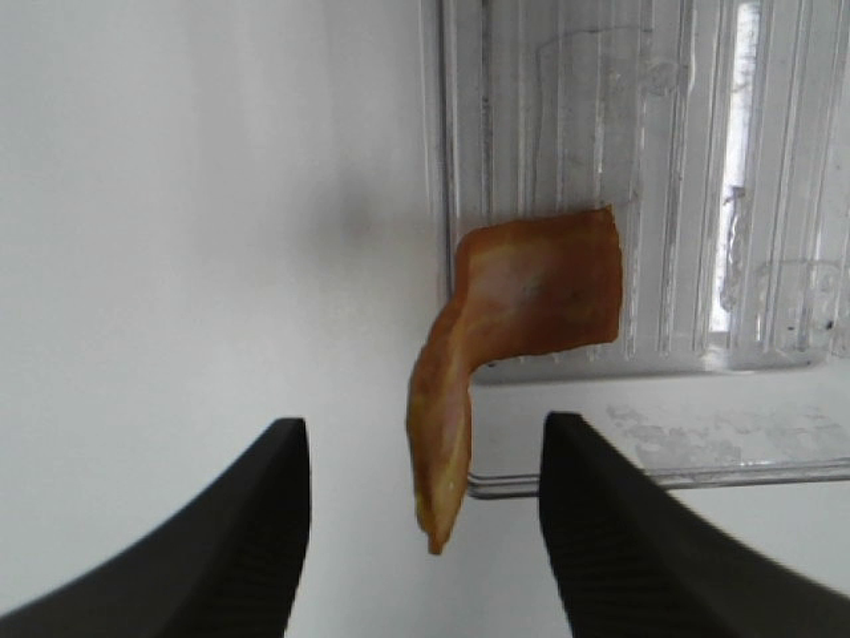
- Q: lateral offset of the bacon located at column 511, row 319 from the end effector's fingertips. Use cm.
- Around 2.8 cm right.
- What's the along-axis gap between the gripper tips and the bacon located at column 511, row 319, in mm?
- Roughly 80 mm.
